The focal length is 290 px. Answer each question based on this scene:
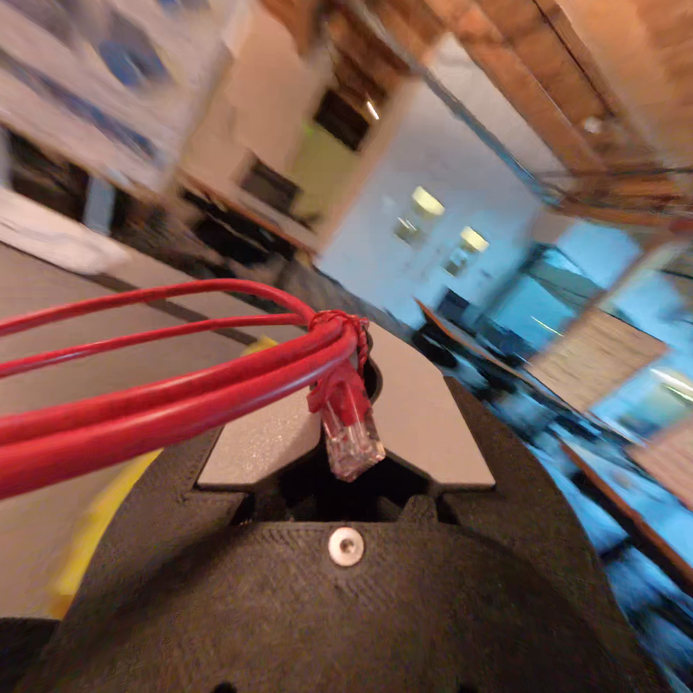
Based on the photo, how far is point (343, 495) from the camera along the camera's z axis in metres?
0.111

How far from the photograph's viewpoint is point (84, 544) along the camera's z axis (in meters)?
0.171

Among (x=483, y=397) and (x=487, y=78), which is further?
(x=487, y=78)

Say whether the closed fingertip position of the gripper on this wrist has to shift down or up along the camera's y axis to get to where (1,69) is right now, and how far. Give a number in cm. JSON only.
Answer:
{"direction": "up", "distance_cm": 35.3}

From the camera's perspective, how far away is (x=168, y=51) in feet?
1.388

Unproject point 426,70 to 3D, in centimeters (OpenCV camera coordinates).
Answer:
(100.1, -343.5, 362.4)

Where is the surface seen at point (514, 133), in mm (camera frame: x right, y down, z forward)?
(2407, -3059, 4174)

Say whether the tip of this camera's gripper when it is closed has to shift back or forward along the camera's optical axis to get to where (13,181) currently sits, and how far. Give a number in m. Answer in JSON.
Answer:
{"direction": "forward", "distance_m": 1.655}

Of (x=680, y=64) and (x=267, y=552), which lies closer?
(x=267, y=552)

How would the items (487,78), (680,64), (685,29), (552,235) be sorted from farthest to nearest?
(552,235), (487,78), (680,64), (685,29)

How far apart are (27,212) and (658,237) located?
5.300 metres

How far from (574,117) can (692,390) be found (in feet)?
13.430

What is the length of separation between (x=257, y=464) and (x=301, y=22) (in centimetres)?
636.0

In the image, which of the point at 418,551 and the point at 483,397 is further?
the point at 483,397

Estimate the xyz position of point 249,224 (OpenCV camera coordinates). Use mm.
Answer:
(-560, -707, 1687)

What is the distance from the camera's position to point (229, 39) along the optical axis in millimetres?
442

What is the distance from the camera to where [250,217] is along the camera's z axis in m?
1.561

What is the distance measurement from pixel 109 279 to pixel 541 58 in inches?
187.47

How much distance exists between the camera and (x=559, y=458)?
3.576 metres

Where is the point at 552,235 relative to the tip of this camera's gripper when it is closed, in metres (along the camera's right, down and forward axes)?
(3.369, -1.816, 4.620)

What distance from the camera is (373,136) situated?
4.871 meters

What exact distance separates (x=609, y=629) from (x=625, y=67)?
4115mm

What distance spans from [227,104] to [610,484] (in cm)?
672.9

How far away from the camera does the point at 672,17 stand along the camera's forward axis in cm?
218.4

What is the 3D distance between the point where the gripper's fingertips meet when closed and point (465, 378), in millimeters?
4414

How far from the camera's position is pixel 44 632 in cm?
16.7

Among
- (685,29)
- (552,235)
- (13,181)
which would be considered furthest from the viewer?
(552,235)
